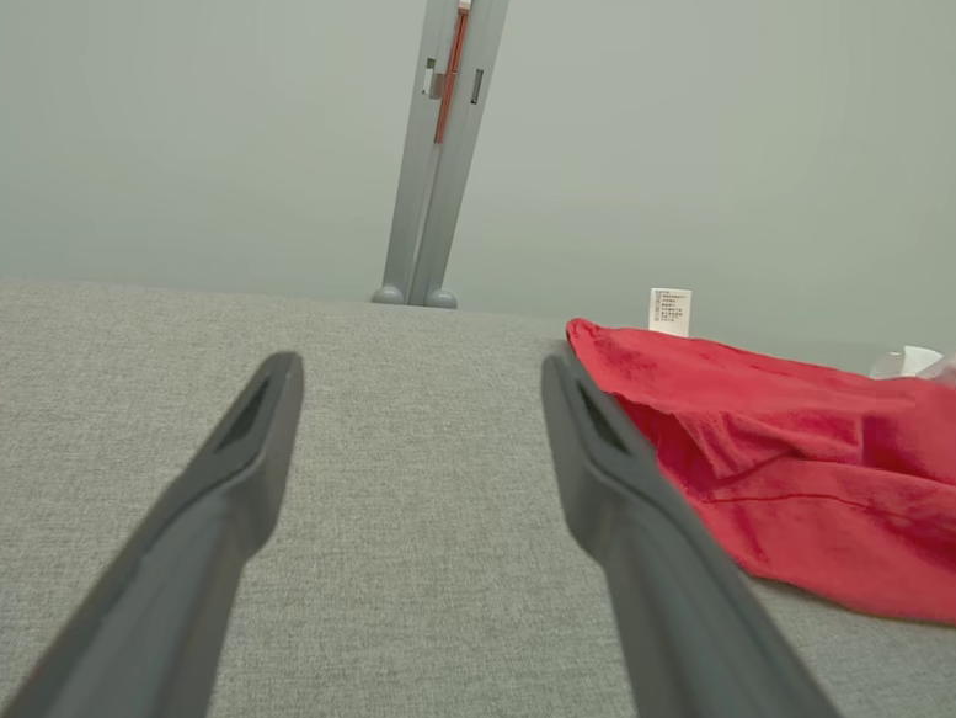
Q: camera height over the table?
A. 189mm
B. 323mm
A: A.
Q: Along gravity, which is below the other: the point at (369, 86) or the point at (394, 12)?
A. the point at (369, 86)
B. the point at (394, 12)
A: A.
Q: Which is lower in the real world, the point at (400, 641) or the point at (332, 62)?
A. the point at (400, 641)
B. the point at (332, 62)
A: A.
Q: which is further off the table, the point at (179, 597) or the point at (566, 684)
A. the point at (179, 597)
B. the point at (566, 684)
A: A.
